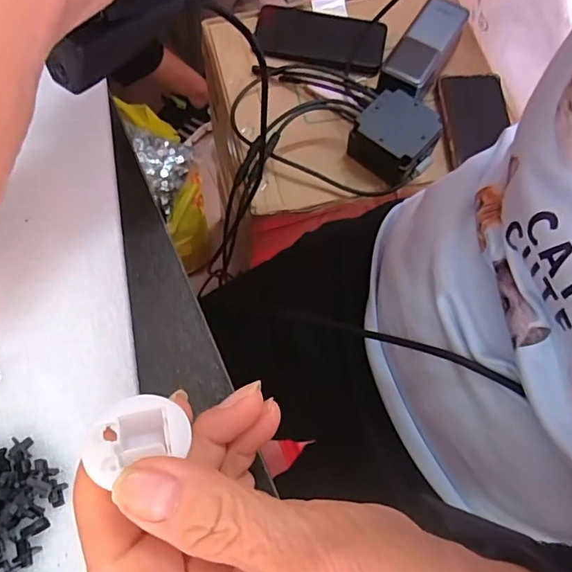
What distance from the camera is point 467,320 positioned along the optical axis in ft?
0.95

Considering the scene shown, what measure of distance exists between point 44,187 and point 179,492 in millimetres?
177

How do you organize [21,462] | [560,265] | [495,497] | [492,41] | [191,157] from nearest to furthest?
[21,462], [560,265], [495,497], [492,41], [191,157]

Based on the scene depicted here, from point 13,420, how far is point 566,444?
0.843 feet

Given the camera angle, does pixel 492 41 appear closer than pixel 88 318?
No

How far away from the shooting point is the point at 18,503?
0.586ft

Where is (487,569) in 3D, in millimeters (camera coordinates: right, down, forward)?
(68, 97, 165)

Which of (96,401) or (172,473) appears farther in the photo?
(96,401)

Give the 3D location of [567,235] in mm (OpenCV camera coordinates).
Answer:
(122, -21, 226)

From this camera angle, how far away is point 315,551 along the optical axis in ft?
0.41

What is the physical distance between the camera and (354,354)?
39.4 centimetres

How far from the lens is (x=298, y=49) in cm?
65.5

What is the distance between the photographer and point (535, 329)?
0.838 ft

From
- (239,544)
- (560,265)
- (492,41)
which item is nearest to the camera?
(239,544)

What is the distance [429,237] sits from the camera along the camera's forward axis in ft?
1.07

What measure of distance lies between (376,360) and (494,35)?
501mm

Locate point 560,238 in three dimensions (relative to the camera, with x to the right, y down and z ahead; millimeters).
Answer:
(121, -20, 229)

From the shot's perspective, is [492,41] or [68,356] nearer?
[68,356]

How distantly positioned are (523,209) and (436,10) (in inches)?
18.63

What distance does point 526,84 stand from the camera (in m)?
0.61

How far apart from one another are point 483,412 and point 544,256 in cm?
9.7

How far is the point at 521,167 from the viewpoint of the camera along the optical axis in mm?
249

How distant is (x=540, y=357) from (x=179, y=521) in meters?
0.20
